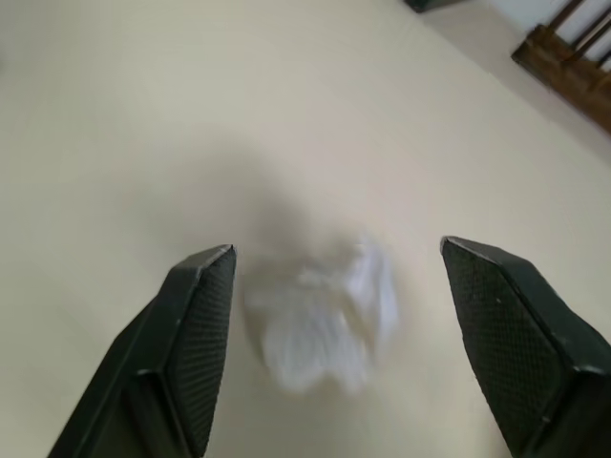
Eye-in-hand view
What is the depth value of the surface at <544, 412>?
6.1 centimetres
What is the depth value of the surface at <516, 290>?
6.8 centimetres
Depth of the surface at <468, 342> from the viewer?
8.6 centimetres
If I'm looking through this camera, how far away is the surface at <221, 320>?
8.5 centimetres
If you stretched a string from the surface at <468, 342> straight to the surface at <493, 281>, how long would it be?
1.9 centimetres
